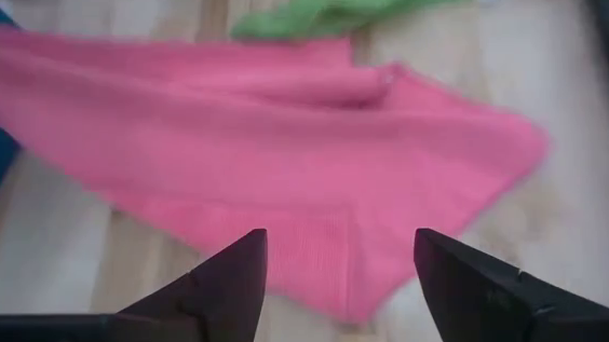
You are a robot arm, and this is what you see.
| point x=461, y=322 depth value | 8cm. |
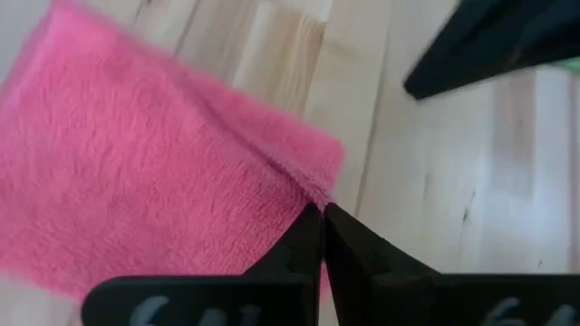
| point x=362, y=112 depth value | 19cm. |
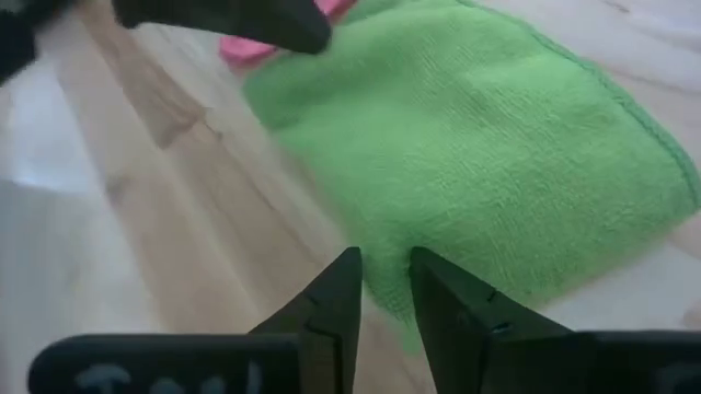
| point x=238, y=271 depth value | 17cm. |
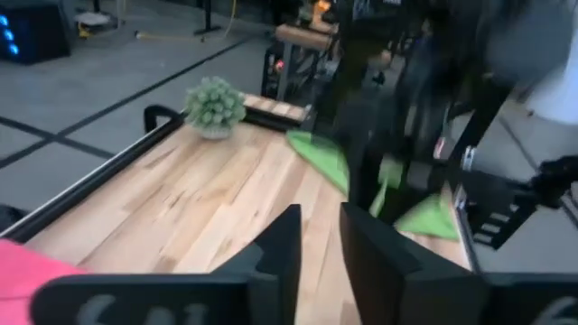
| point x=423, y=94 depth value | 23cm. |
